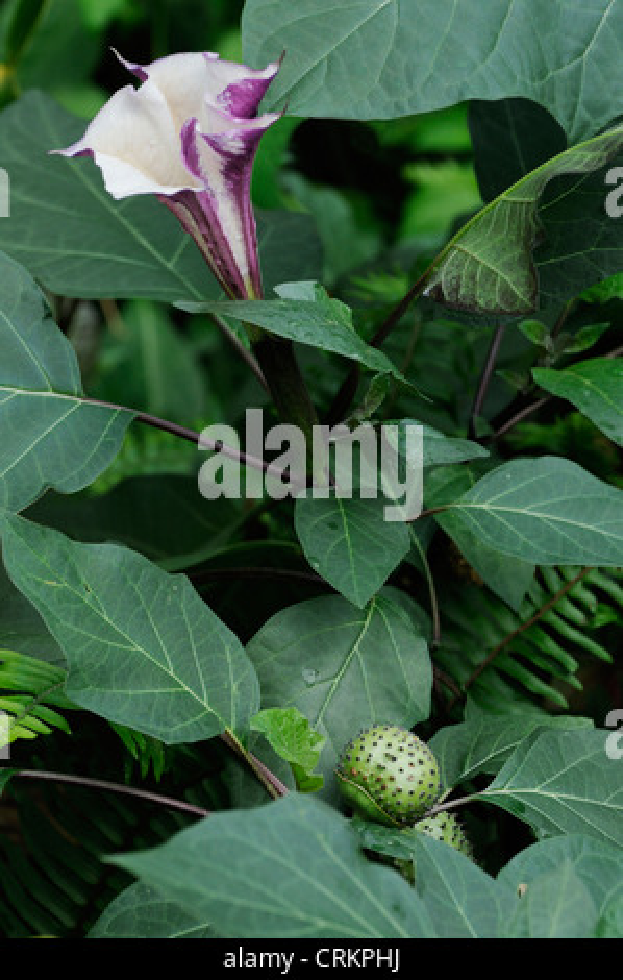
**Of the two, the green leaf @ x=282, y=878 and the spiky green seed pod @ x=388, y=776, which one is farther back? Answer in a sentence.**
Out of the green leaf @ x=282, y=878 and the spiky green seed pod @ x=388, y=776, the one further from the camera is the spiky green seed pod.

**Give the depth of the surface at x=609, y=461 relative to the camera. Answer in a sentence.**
Seen from the camera, the surface at x=609, y=461 lies at a depth of 844 mm.

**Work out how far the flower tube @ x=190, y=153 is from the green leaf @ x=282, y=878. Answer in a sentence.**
A string stretched from the flower tube @ x=190, y=153 to the green leaf @ x=282, y=878 would measure 284 mm.

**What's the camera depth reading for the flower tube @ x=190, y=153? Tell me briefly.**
The depth of the flower tube @ x=190, y=153 is 657 mm.

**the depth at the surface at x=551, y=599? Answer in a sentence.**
The camera sees the surface at x=551, y=599 at a depth of 799 mm.

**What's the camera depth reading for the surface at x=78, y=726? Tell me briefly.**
The scene depth at the surface at x=78, y=726 is 766 mm.

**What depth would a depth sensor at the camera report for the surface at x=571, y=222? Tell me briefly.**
The depth of the surface at x=571, y=222 is 738 mm.

